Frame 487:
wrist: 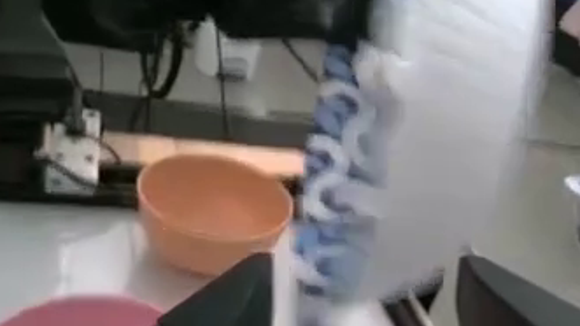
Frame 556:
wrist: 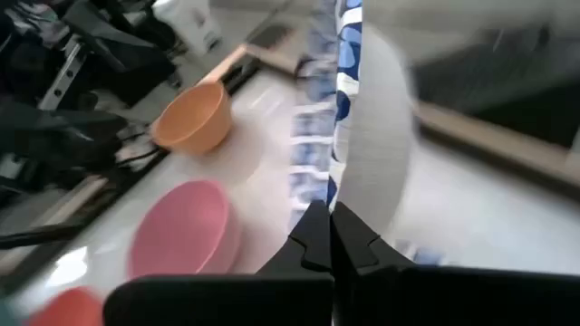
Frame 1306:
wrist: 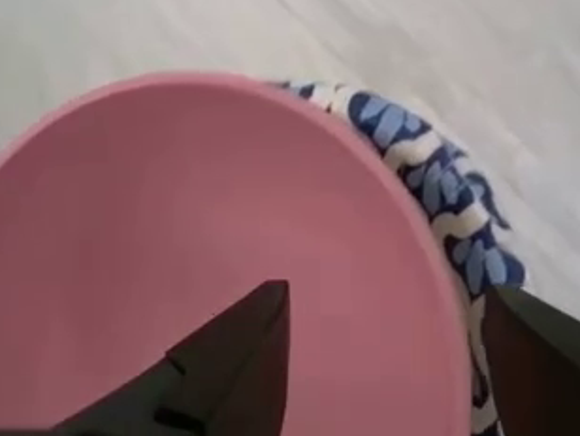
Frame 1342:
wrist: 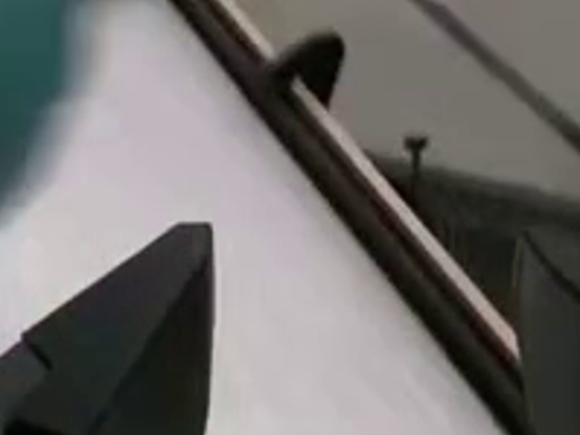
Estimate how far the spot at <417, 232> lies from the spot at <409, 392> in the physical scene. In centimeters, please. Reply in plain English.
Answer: Measured in 3D, the distance from the spot at <409, 392> to the spot at <417, 232> is 10.4 cm.
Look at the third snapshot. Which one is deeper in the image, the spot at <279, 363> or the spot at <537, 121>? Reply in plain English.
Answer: Seen from the camera, of the spot at <537, 121> and the spot at <279, 363> the further one is the spot at <537, 121>.
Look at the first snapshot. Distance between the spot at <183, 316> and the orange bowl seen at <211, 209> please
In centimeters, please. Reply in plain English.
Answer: The spot at <183, 316> and the orange bowl seen at <211, 209> are 58.2 cm apart.
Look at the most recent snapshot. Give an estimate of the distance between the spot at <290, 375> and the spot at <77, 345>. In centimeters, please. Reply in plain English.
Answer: Measured in 3D, the distance from the spot at <290, 375> to the spot at <77, 345> is 41.6 cm.
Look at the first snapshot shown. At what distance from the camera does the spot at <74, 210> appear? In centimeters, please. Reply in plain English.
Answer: The camera is separated from the spot at <74, 210> by 62.0 cm.
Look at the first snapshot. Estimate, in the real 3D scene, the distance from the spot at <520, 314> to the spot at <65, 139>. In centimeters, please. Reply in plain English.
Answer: In the real scene, the spot at <520, 314> and the spot at <65, 139> are separated by 67.4 cm, point to point.
